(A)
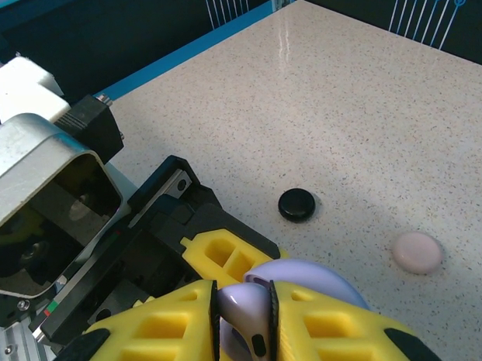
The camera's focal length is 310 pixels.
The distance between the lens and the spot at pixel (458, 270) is 34 cm.
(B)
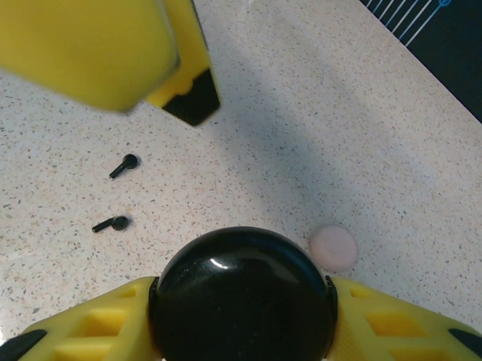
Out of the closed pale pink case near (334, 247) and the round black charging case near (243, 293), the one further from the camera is the closed pale pink case.
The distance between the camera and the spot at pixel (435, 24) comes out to 50 cm.
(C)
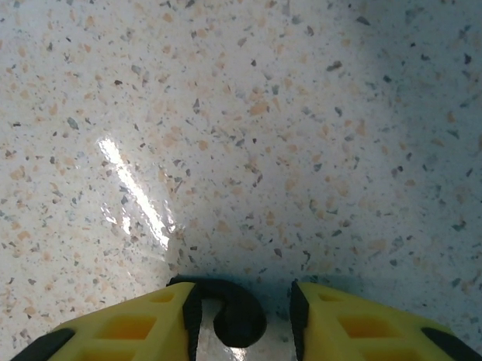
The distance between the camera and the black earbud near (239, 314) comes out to 9 cm.
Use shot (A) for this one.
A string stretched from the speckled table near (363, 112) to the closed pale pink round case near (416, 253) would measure 26 cm.
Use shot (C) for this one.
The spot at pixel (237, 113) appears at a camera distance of 9 cm.
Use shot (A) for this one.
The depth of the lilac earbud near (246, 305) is 8 cm.
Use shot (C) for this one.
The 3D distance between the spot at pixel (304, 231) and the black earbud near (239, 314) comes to 3 cm.
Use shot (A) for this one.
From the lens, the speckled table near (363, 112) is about 51 cm away.
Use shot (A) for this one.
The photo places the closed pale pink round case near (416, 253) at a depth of 34 cm.
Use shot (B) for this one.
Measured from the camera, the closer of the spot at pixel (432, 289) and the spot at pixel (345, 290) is the spot at pixel (345, 290).
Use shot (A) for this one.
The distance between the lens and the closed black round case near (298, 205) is 40 cm.
